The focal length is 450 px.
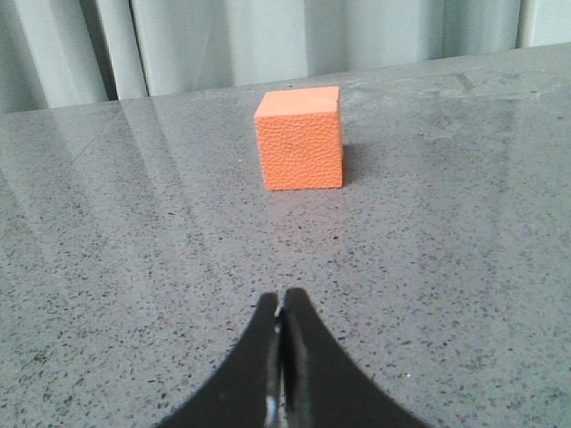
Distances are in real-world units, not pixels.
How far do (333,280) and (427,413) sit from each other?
3.37 inches

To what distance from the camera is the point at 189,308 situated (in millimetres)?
236

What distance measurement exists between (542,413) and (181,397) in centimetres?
13.9

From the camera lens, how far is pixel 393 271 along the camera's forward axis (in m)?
0.24

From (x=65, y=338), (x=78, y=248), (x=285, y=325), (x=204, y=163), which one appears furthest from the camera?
(x=204, y=163)

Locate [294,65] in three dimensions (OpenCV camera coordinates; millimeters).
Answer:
(13, -211, 631)

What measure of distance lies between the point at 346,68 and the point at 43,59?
425 mm

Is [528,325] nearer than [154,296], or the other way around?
[528,325]

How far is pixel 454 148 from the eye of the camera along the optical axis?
0.37 m

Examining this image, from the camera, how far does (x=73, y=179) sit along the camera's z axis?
0.41 metres

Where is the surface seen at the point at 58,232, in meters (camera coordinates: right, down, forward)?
(-0.164, 0.013, 0.324)

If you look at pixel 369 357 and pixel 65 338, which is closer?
pixel 369 357

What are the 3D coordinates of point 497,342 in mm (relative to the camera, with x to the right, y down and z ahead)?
(91, 55, 195)

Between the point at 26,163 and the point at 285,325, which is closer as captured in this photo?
the point at 285,325

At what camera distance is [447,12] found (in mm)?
620

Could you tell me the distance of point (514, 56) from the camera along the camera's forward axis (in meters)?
0.59

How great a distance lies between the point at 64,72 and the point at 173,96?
0.15 m

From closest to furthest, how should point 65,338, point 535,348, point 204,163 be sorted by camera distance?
point 535,348, point 65,338, point 204,163

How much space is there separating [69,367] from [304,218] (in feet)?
0.53

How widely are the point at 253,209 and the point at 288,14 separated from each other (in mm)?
383

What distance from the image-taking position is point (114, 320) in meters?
0.23

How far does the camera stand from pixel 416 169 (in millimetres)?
346

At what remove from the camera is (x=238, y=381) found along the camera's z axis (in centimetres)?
7.4
